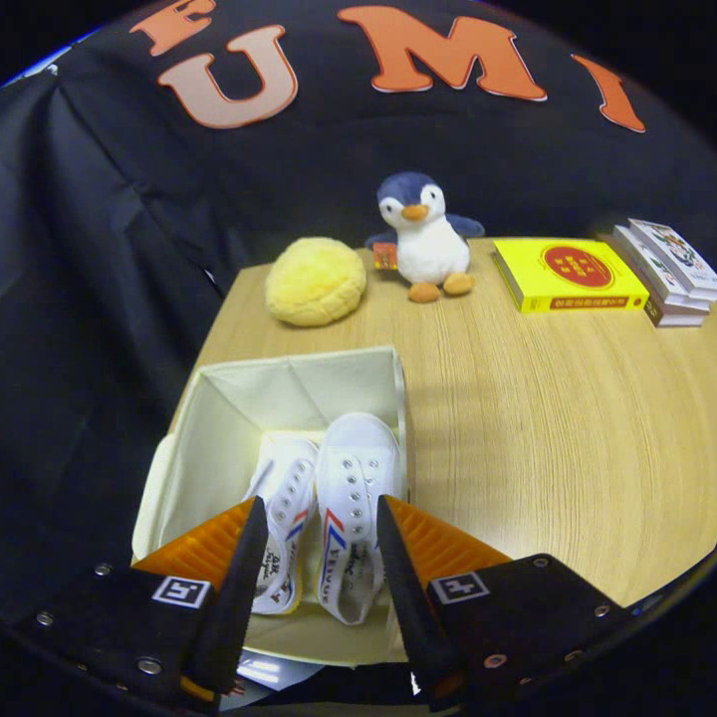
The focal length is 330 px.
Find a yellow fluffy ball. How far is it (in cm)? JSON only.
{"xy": [317, 281], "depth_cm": 45.9}
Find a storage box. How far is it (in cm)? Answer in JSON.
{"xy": [188, 449], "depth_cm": 27.1}
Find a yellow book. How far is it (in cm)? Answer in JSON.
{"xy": [572, 276], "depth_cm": 39.7}
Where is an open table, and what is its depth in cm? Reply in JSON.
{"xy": [567, 429], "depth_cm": 30.4}
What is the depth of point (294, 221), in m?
0.766
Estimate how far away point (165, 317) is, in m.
0.938
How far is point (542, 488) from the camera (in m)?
0.275
